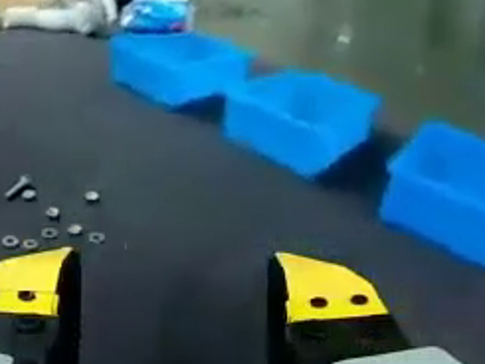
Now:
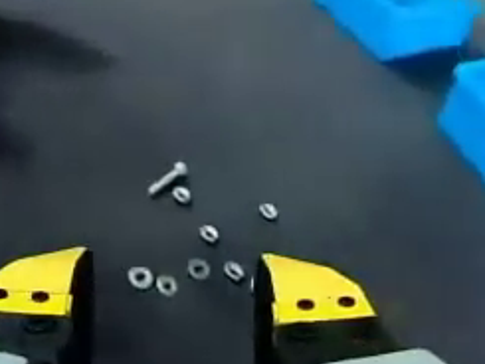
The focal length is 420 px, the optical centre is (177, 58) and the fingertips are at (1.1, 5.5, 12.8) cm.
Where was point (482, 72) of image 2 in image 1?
[255, 88]
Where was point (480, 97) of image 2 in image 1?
[258, 105]
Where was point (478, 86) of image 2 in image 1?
[254, 98]
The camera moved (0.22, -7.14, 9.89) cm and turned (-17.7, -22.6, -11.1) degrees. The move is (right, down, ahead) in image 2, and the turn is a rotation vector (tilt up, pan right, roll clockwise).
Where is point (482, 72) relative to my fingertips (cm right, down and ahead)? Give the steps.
Same point in image 1: (255, 88)
Lens distortion: noticeable, but triangulation still works here
Corrected for the turn = (255, 88) rotated by (17.7, 22.6, 11.1) degrees = (460, -15)
Disparity in y = -15 - 72 = -87 px
Pixels from centre = -15 - 58 = -73 px
Depth = (focal length * move down - pixels from centre * move ahead) / disparity = (420 * (-7.14) - (-73) * 9.89) / (-87) = (-2998.8 - (-721.97)) / (-87) = -2276.83 / (-87) = 26.2 cm
Right of the camera ≈ 23.6 cm
Down from the camera ≈ 1.1 cm
From the fingertips = (right, down, depth) - fingertips = (23.6, 1.1, 26.2) - (1.1, 5.5, 12.8) = (22.5, -4.4, 13.4) cm
Would closing now pinch that exact spot? no
